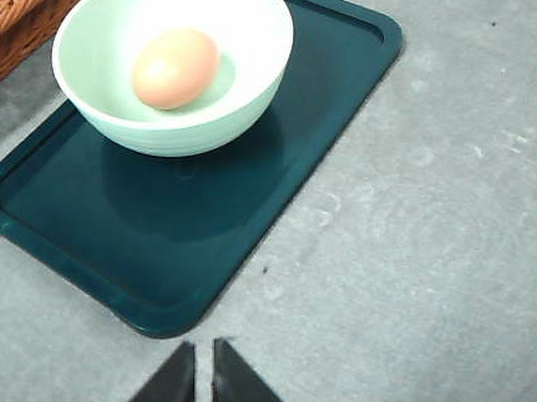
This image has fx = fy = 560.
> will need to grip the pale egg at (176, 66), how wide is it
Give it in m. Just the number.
0.056
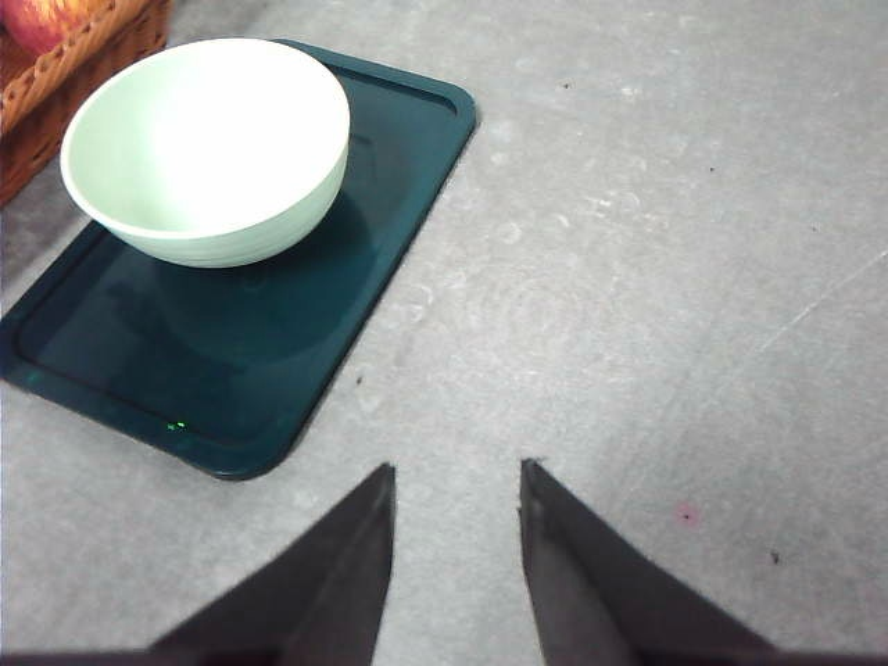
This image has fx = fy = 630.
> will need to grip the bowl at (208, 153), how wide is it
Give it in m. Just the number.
0.131
